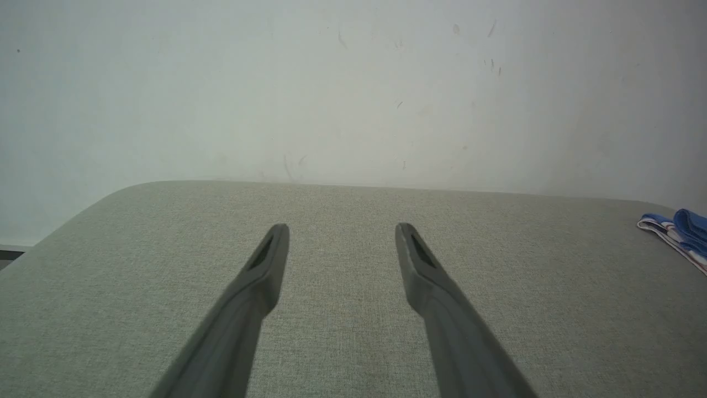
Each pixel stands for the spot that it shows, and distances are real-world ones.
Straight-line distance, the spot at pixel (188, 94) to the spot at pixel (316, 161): 0.291 m.
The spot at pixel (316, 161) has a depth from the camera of 0.615 m.
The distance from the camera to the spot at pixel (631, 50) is 0.475 m.
